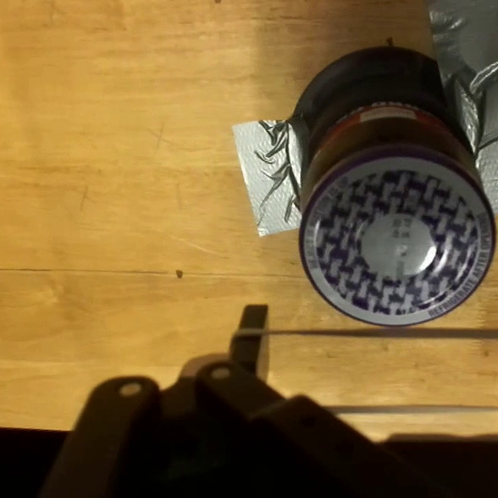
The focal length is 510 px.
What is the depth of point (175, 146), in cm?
30.3
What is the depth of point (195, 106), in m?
0.292
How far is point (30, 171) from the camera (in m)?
0.318
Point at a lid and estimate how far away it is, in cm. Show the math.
Pixel: (398, 223)
Opposite edges: (300, 247), (493, 225)
Span in pixels = sqrt((493 - 300)^2 + (247 - 225)^2) = 194 px
Actual span ≈ 6.4 cm
Depth = focal length * actual span / span in pixels = 510 * 6.4 / 194 = 16.8 cm
